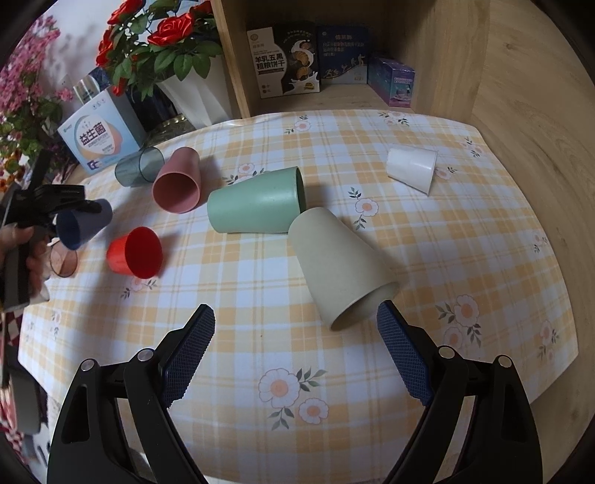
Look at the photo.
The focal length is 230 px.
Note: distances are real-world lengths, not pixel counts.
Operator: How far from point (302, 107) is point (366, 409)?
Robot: Approximately 23.9 inches
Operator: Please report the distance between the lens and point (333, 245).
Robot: Approximately 7.5 inches
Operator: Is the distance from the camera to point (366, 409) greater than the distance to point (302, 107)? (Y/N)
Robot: N
